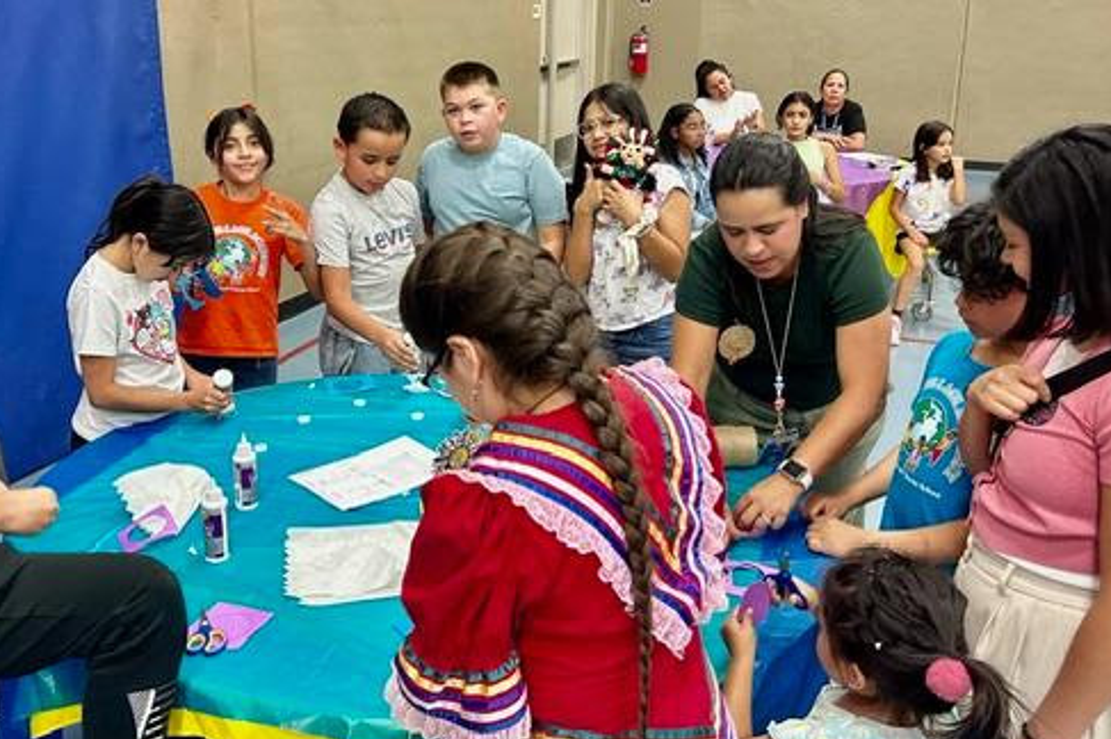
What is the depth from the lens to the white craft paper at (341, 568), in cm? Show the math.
Opposite edges: (284, 568), (408, 560)
Real size across the line of sight ≈ 24.2 cm
Size in the image = √((408 − 284)² + (568 − 560)²) = 124 px
Focal length ≈ 1070 px
Depth = focal length × real size / size in the image = 1070 × 24.2 / 124 = 208.8 cm
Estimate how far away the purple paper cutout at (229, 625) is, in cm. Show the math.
Opposite edges: (190, 625), (266, 624)
Real size across the line of sight ≈ 13.3 cm
Size in the image = √((266 − 190)² + (625 − 624)²) = 76 px
Depth = focal length × real size / size in the image = 1070 × 13.3 / 76 = 187.2 cm
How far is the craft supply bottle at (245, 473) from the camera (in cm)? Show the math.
Opposite edges: (245, 435), (245, 510)
Real size across the line of sight ≈ 16.5 cm
Size in the image = 510 − 435 = 75 px
Depth = focal length × real size / size in the image = 1070 × 16.5 / 75 = 235.4 cm
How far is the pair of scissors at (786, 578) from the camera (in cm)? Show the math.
Opposite edges: (778, 559), (810, 608)
Real size across the line of sight ≈ 10.4 cm
Size in the image = √((810 − 778)² + (608 − 559)²) = 59 px
Depth = focal length × real size / size in the image = 1070 × 10.4 / 59 = 188.6 cm
